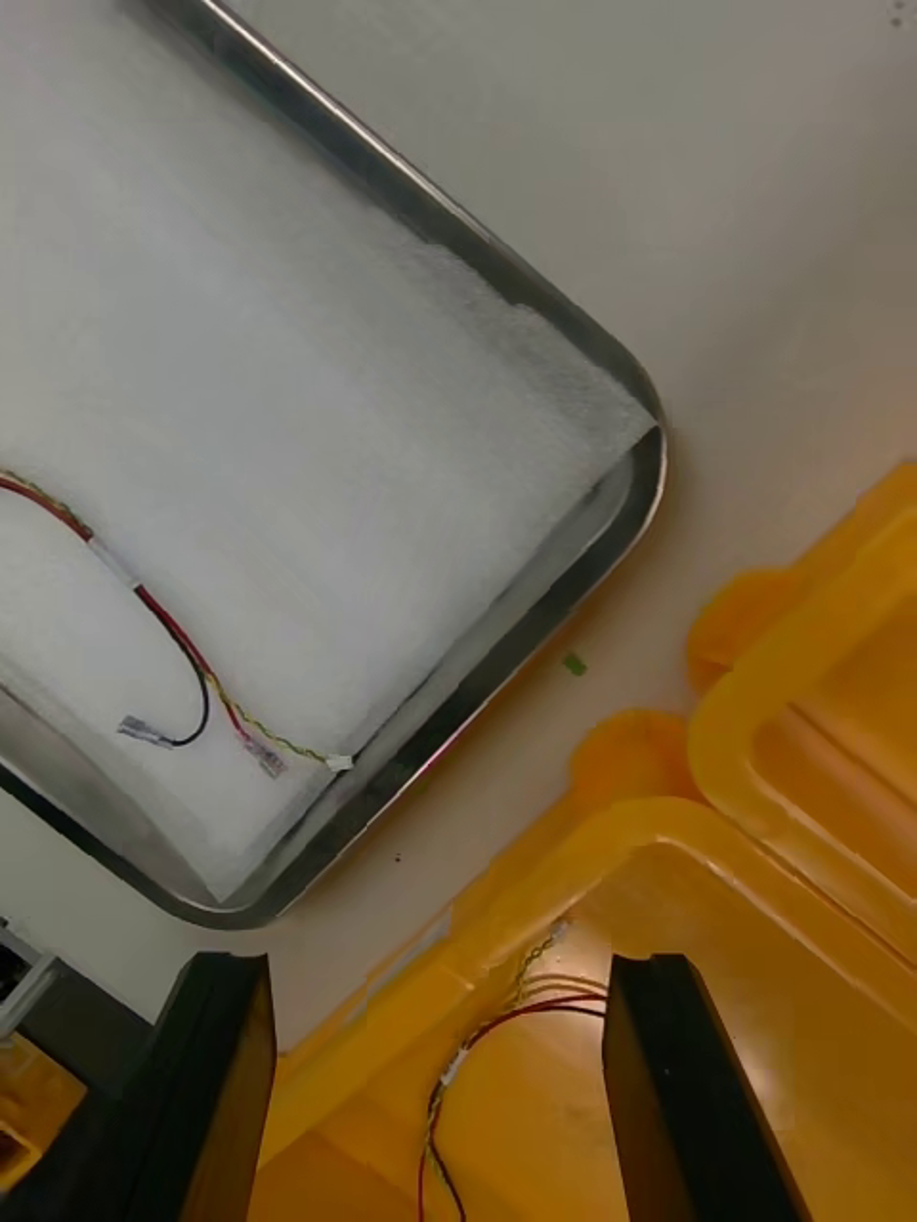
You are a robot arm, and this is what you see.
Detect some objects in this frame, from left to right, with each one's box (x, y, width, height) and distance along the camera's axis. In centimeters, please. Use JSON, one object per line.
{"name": "white foam sheet", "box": [0, 0, 650, 895], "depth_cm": 23.8}
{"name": "metal tray", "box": [0, 0, 667, 928], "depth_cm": 28.6}
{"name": "wire harness", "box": [0, 468, 353, 311], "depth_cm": 27.9}
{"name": "yellow plastic bin", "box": [250, 714, 667, 508], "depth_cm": 27.9}
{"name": "wire harness", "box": [416, 918, 192, 304], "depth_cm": 29.9}
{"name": "small green scrap", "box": [562, 653, 26, 25], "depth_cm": 25.6}
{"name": "yellow plastic bin", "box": [688, 464, 229, 498], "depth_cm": 24.1}

